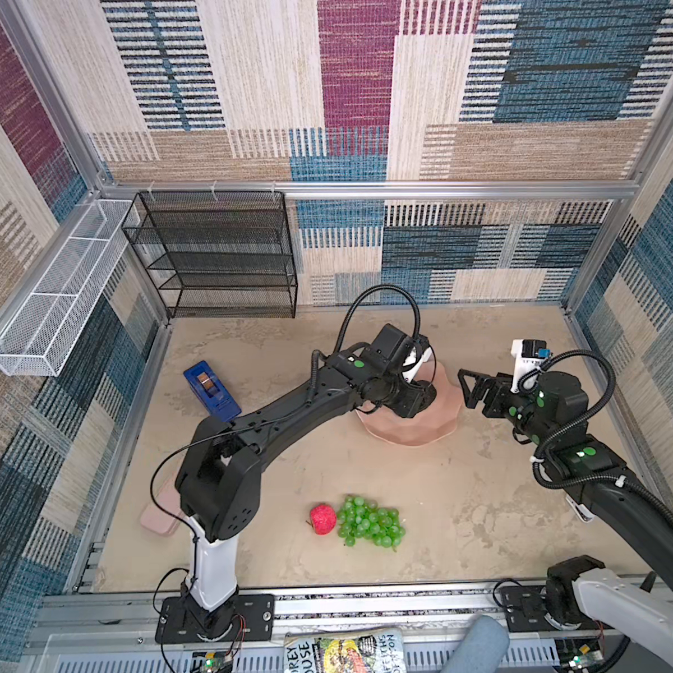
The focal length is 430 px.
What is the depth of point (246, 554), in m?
0.820
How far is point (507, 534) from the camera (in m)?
0.843
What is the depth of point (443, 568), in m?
0.804
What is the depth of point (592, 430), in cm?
97.8
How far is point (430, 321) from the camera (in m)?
1.201
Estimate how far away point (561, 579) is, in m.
0.669
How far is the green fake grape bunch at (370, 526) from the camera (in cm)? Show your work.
Opposite edges: (337, 518), (404, 534)
Real span ~ 13.1 cm
Span in the image = sqrt((404 - 337)**2 + (534 - 518)**2) = 69 px
Distance from the camera = focal length * real span / span in the image = 430 * 13.1 / 69 = 81.6 cm
